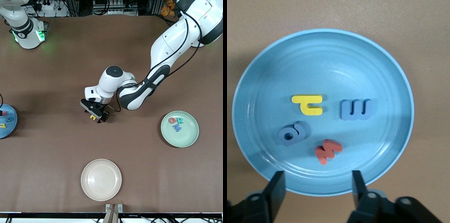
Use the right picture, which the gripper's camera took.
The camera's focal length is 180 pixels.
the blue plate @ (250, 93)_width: 0.19 m
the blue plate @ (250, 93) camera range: 0.19 m
